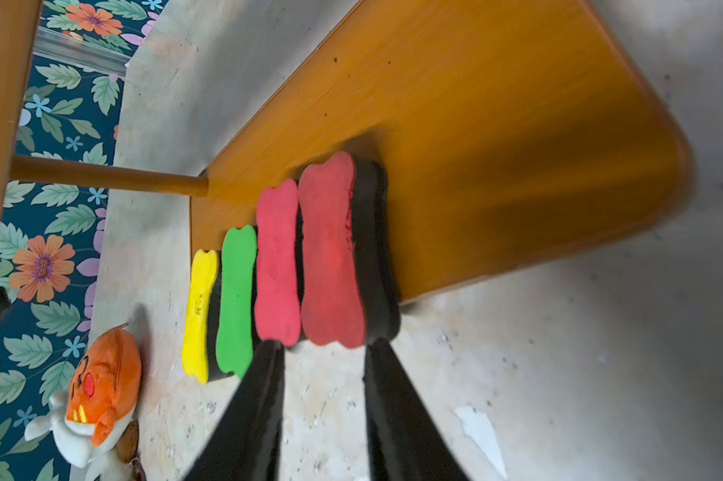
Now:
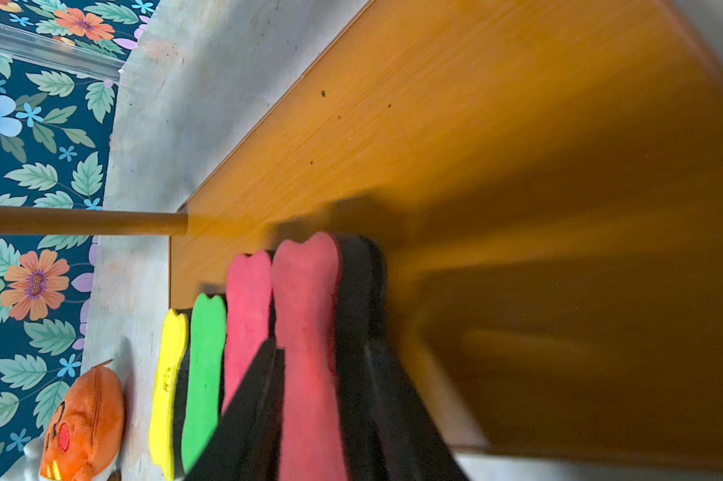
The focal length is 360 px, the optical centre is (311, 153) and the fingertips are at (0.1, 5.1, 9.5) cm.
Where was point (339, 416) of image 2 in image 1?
[355, 270]
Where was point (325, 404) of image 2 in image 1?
[344, 266]
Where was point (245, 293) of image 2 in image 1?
[274, 214]
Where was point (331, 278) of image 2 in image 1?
[348, 179]
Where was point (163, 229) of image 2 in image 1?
[186, 188]
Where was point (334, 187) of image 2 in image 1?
[345, 129]
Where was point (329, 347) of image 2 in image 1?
[346, 227]
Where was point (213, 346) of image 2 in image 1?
[245, 263]
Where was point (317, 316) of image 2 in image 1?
[336, 209]
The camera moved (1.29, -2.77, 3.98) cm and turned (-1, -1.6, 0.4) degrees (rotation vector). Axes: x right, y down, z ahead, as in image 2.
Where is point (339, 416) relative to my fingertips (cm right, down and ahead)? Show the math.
Same point in image 1: (355, 270)
Lens distortion: small
Without the rotation = (355, 270) rotated by (1, 1.6, -0.4) degrees = (366, 263)
Disparity in y = 263 - 416 = -153 px
Pixels from centre = 263 - 153 = 110 px
Depth = (focal length × move down - pixels from centre × move ahead) / disparity = (360 × (-2.77) - 110 × 3.98) / (-153) = (-997.2 - 437.8) / (-153) = -1435 / (-153) = 9.4 cm
Right of the camera ≈ 0.7 cm
Down from the camera ≈ 6.4 cm
From the fingertips = (right, down, depth) - fingertips = (0.7, 6.4, 9.4) - (0.1, 5.1, 9.5) = (0.6, 1.3, -0.1) cm
If I closed now, would that point be between the fingertips? maybe
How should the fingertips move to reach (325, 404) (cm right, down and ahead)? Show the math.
Same point in image 1: (344, 266)
Lens distortion: small
Without the rotation = (344, 266) rotated by (1, 1.6, -0.4) degrees = (355, 259)
Disparity in y = 259 - 404 = -145 px
Pixels from centre = 259 - 153 = 106 px
Depth = (focal length × move down - pixels from centre × move ahead) / disparity = (360 × (-2.77) - 106 × 3.98) / (-145) = (-997.2 - 421.88) / (-145) = -1419.08 / (-145) = 9.8 cm
Right of the camera ≈ 0.4 cm
Down from the camera ≈ 6.4 cm
From the fingertips = (right, down, depth) - fingertips = (0.4, 6.4, 9.8) - (0.1, 5.1, 9.5) = (0.3, 1.3, 0.3) cm
If I closed now, would that point be between the fingertips? maybe
